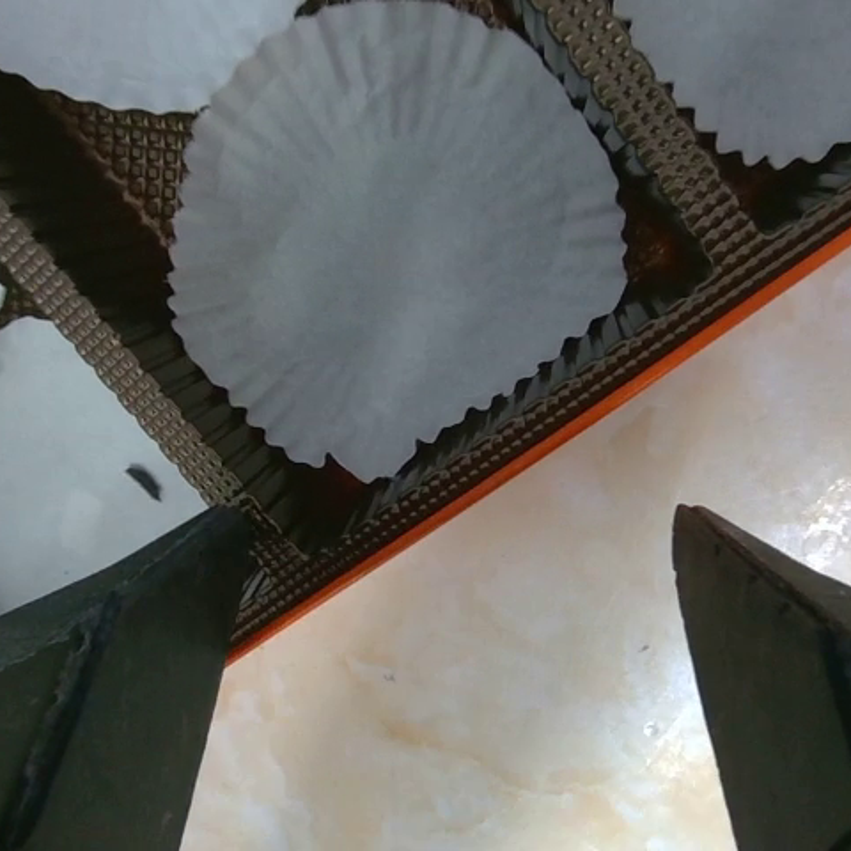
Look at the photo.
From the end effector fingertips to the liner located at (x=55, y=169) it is 5 in.
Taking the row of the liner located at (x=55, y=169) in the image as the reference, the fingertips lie below it.
